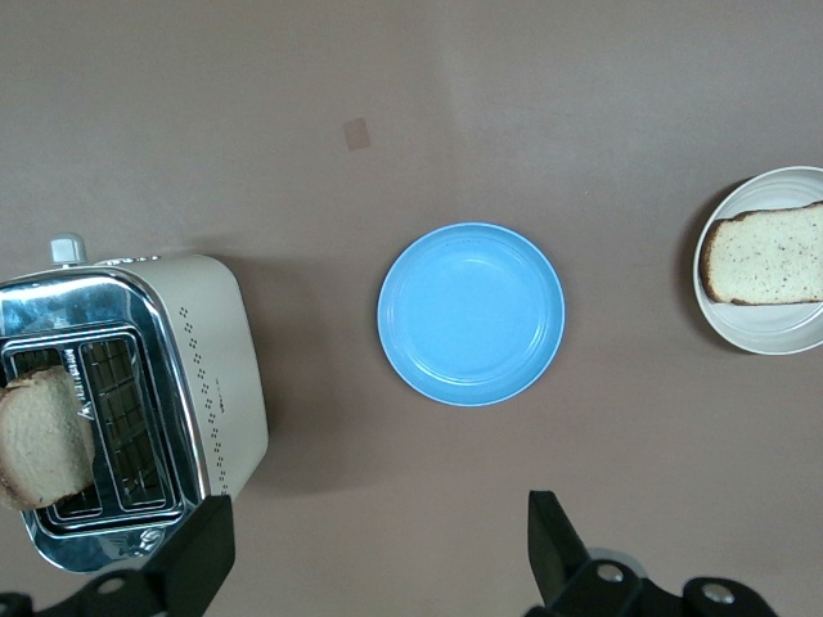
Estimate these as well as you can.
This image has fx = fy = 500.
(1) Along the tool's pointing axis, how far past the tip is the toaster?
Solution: About 21.0 centimetres.
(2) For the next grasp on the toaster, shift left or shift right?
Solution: Left.
